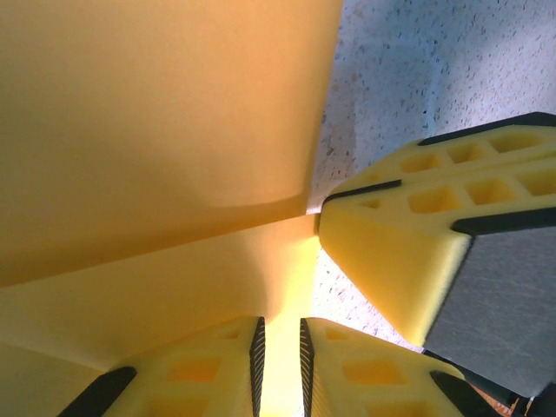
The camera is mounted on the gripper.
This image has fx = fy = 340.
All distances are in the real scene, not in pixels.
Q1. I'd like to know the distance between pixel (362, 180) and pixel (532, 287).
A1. Approx. 5 centimeters

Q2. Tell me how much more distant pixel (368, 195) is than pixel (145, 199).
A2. Approx. 2 centimeters

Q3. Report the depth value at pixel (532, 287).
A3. Approx. 7 centimeters

